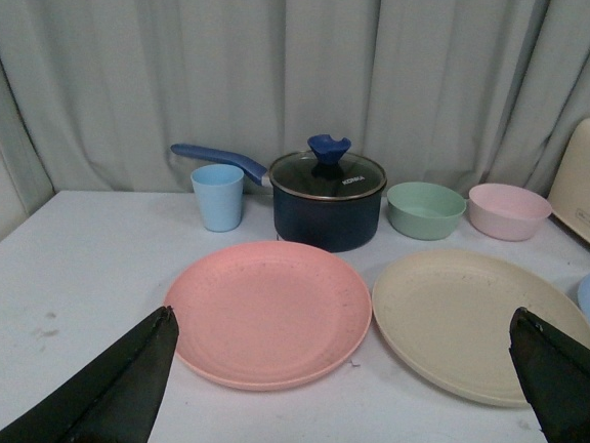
Question: Work out whether pixel (x=350, y=114) or the beige plate at (x=477, y=322) is the more distant one.
Answer: Pixel (x=350, y=114), I'd say.

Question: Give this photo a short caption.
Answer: Colorful dishes and cookware on a white table

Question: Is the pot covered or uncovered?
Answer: The pot is covered with a lid.

Question: For the log: distance between pixel (x=556, y=167) and the beige plate at (x=477, y=322), in cm?
Answer: Roughly 37.4 cm in a straight line.

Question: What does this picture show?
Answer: Two dark gripper fingers reach toward a white table with a pink plate, a beige plate, a dark blue pot, a light blue cup and two small bowls, in front of a pale curtain.

Question: Depth to the pink plate at (x=268, y=312), please. I need it in cm.
Answer: That's 46.1 cm.

